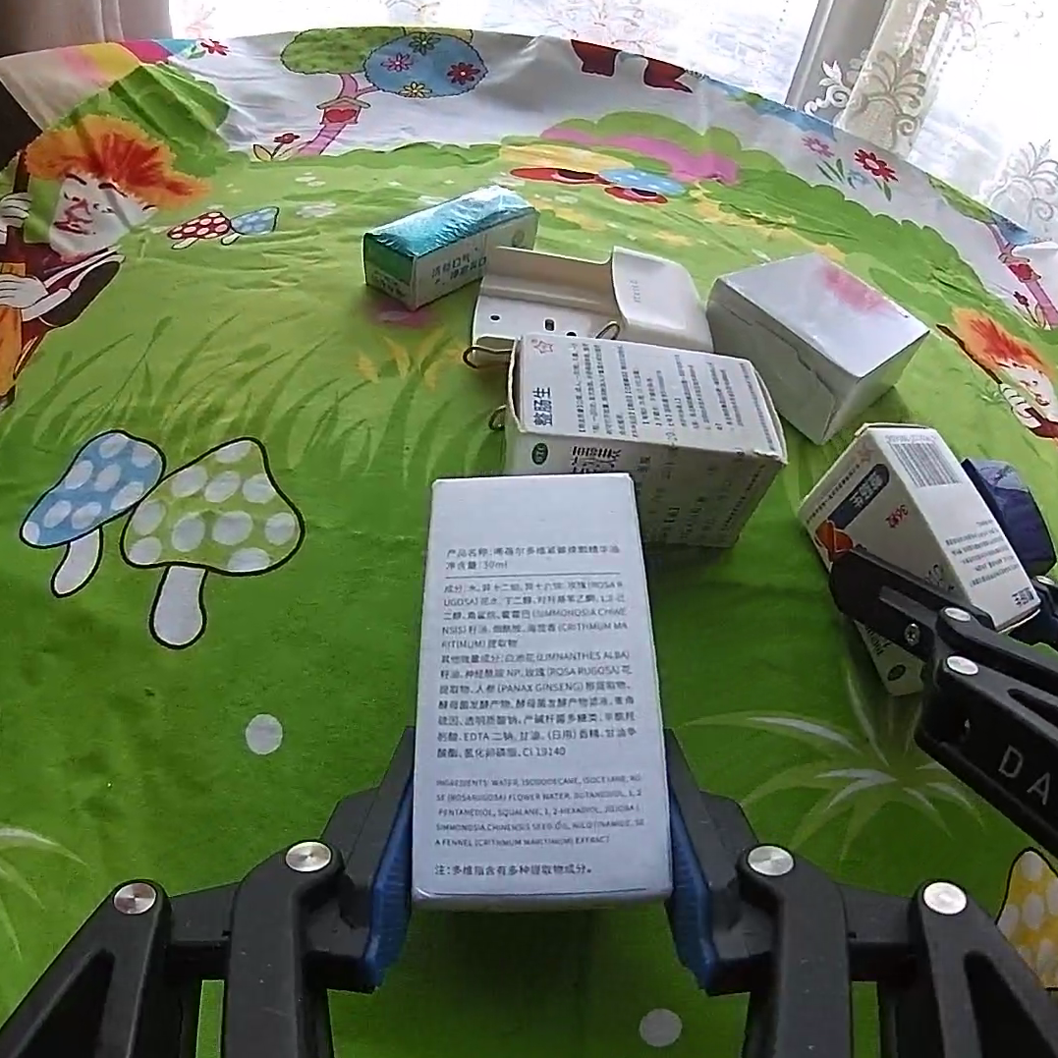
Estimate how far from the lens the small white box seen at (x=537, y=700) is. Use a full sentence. The small white box seen at (x=537, y=700) sits 0.100 m from the camera.
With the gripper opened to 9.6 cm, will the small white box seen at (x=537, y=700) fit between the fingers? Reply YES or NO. YES.
